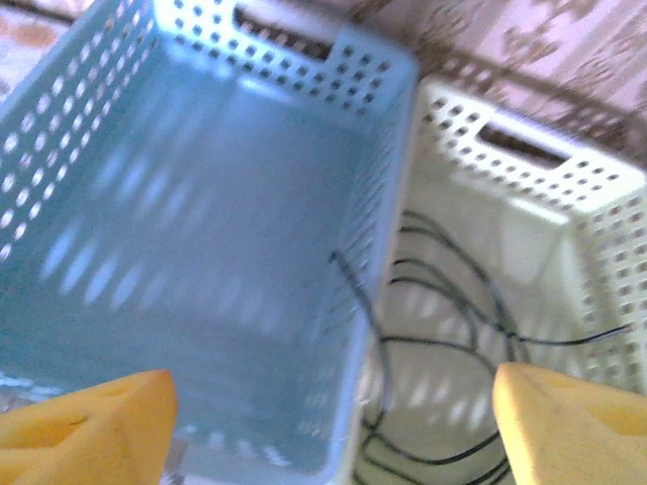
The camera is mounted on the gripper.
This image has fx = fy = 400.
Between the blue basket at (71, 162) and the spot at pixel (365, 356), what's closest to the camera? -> The spot at pixel (365, 356)
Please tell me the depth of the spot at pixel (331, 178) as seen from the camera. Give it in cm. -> 32.9 cm
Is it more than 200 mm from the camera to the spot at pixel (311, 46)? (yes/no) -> Yes
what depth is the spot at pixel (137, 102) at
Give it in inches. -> 12.1 in
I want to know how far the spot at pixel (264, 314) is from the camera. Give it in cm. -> 27.0 cm
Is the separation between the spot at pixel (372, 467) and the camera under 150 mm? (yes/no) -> No
